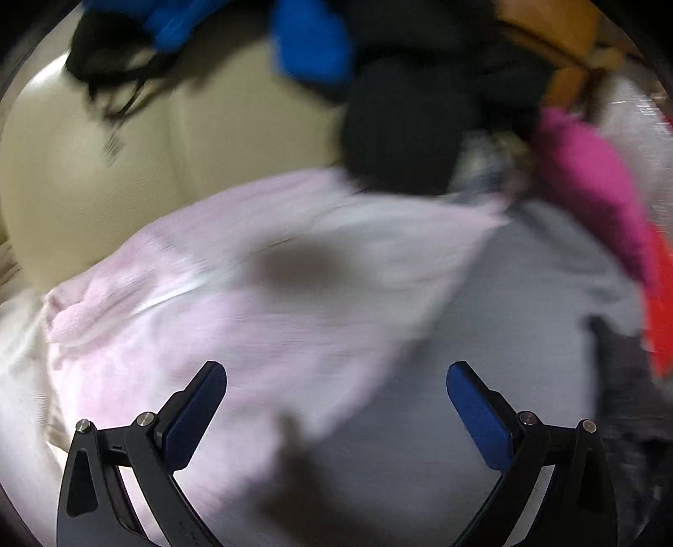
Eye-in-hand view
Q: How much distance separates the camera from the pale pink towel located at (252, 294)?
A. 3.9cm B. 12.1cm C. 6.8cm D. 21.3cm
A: D.
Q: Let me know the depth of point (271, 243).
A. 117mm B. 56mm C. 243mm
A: C.
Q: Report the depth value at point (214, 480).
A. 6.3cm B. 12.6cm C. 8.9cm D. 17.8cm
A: B.
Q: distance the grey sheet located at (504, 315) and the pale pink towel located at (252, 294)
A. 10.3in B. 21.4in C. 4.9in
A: A.
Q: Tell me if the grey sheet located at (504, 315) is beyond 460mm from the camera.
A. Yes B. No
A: B.
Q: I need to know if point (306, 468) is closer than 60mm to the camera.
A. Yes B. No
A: B.
